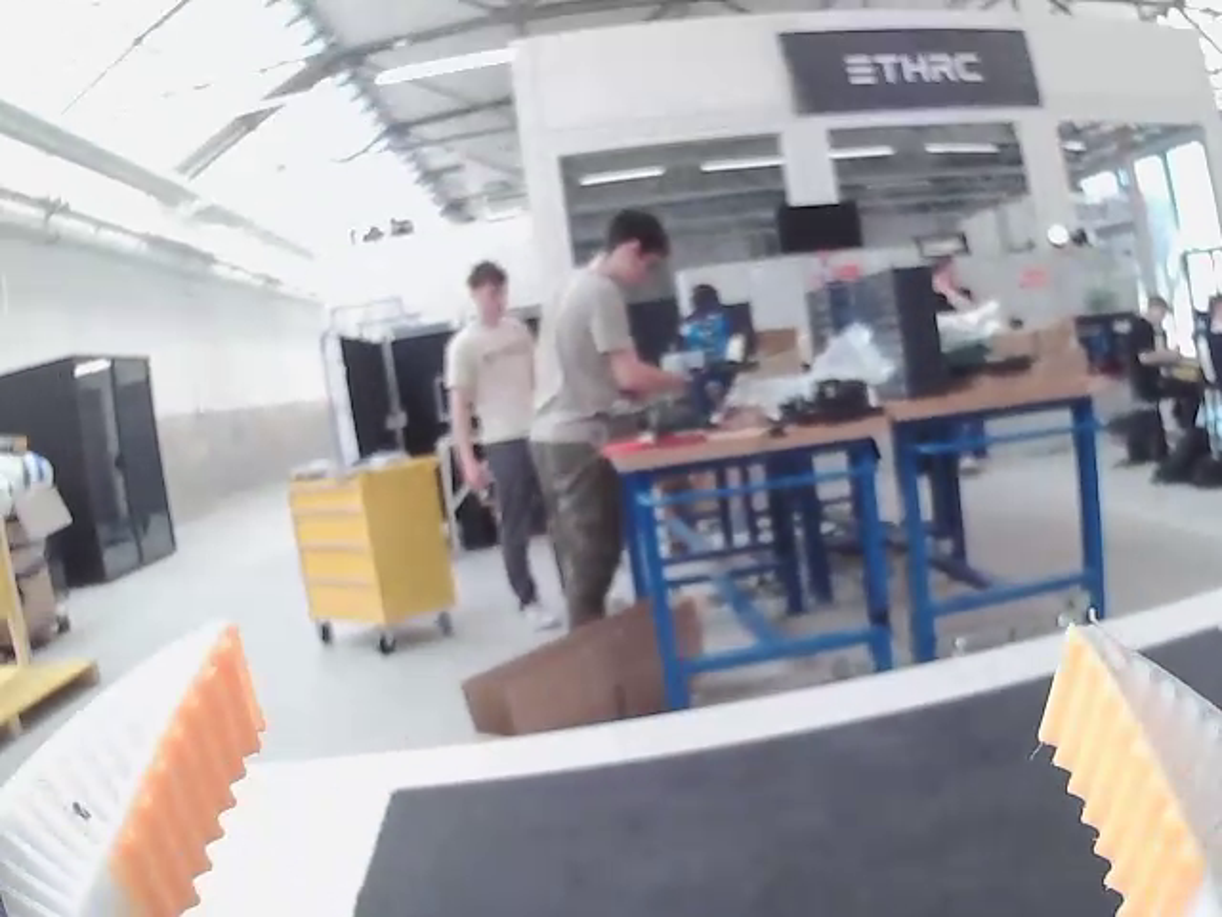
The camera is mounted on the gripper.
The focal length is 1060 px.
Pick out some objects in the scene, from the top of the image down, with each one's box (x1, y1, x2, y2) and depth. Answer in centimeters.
1. black ETHRC sign: [781, 29, 1041, 115], 510.6 cm
2. black monitor: [777, 203, 863, 254], 524.7 cm
3. clear plastic bag: [938, 300, 1006, 353], 352.4 cm
4. brown cardboard box: [989, 319, 1088, 376], 348.2 cm
5. clear plastic bag: [808, 323, 897, 386], 351.0 cm
6. brown cardboard box: [756, 329, 798, 359], 406.5 cm
7. brown cardboard box: [750, 350, 804, 378], 404.7 cm
8. black storage cabinet: [0, 355, 176, 586], 682.3 cm
9. blue metal workbench: [888, 378, 1107, 661], 334.1 cm
10. blue metal workbench: [609, 416, 892, 709], 321.1 cm
11. yellow tool cabinet: [290, 457, 454, 653], 474.7 cm
12. brown cardboard box: [13, 485, 73, 541], 554.1 cm
13. brown cardboard box: [10, 541, 46, 577], 543.2 cm
14. brown cardboard box: [0, 564, 57, 648], 545.9 cm
15. brown cardboard box: [464, 600, 703, 736], 330.1 cm

